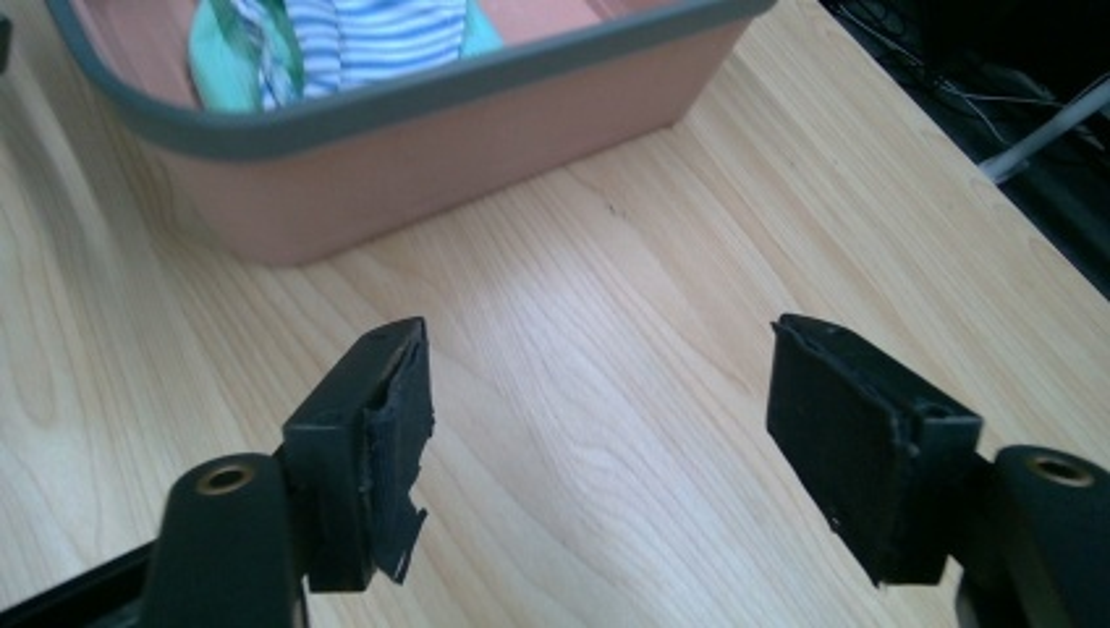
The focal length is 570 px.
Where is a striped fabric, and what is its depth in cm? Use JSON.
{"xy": [373, 40], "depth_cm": 24.6}
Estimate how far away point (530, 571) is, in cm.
19.8
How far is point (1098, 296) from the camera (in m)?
0.332
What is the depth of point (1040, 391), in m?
0.290
